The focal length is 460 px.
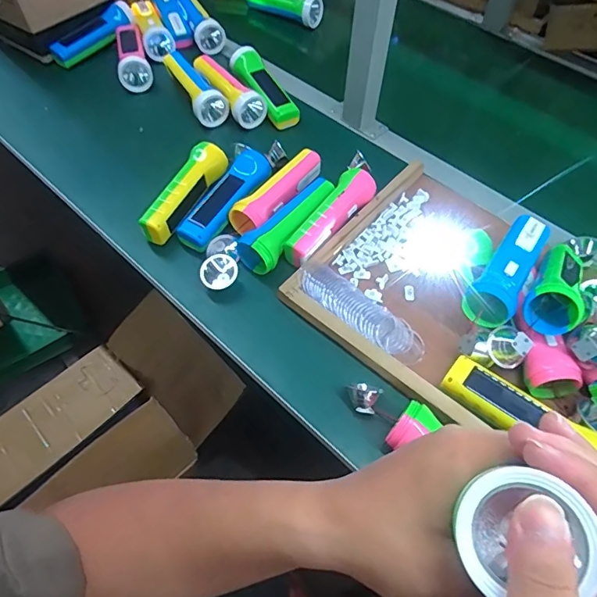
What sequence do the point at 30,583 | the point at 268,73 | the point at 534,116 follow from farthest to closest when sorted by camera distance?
the point at 534,116 > the point at 268,73 > the point at 30,583

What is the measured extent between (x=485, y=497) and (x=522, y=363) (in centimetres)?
33.9

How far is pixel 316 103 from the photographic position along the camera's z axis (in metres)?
0.748

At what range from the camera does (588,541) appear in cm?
17.0

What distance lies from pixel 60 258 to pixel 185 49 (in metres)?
0.969

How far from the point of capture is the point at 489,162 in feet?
3.321

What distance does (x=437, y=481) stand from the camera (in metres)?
0.210

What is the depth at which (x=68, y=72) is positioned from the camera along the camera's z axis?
80.3cm

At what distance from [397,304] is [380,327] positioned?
0.040 m

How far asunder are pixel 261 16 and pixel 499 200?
0.641m

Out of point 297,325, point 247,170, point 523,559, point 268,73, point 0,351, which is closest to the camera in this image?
point 523,559

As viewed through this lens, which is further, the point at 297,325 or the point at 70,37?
the point at 70,37

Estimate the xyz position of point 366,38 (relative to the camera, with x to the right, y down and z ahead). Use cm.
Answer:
(9.1, -34.9, 61.4)

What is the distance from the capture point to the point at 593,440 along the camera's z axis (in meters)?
0.420

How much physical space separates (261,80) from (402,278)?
431 mm

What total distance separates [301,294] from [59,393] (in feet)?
2.163

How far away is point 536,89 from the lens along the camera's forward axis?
933 millimetres

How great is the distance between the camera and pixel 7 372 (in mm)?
1182

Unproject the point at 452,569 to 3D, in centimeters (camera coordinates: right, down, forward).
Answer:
(6.6, 11.6, 19.6)

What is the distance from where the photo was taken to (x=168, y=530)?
0.837ft

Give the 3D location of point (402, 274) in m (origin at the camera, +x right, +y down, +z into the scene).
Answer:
(0.130, -0.030, 0.568)

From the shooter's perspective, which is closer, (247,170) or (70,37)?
(247,170)

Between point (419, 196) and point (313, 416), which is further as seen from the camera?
point (419, 196)
